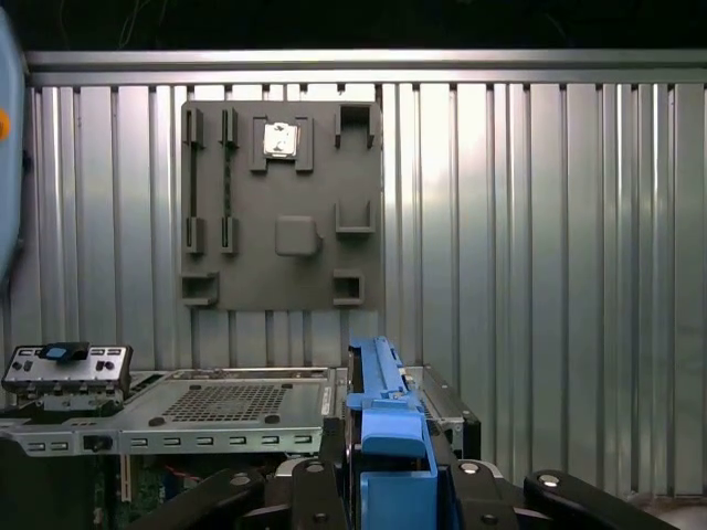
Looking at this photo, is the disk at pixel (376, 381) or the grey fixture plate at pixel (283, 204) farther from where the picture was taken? the grey fixture plate
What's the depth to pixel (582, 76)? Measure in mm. 462mm
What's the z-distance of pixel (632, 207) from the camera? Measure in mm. 467mm
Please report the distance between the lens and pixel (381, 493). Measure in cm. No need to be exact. 11cm
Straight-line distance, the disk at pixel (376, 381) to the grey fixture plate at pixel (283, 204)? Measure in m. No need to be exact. 0.31m
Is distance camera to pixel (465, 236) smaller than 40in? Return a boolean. true
